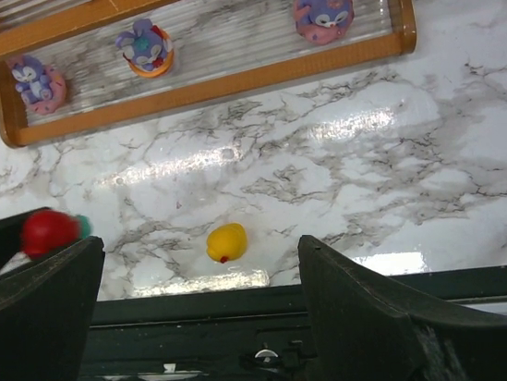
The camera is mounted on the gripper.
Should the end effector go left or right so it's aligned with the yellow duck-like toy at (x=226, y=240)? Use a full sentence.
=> The yellow duck-like toy at (x=226, y=240) lies to the gripper's right.
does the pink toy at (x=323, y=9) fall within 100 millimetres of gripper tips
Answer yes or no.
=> No
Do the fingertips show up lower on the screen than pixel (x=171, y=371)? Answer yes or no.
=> No.
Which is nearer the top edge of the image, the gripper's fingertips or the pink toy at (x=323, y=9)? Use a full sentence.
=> The pink toy at (x=323, y=9) is nearer the top of the image than the gripper's fingertips.
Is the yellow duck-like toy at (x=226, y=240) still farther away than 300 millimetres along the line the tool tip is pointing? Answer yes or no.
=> No
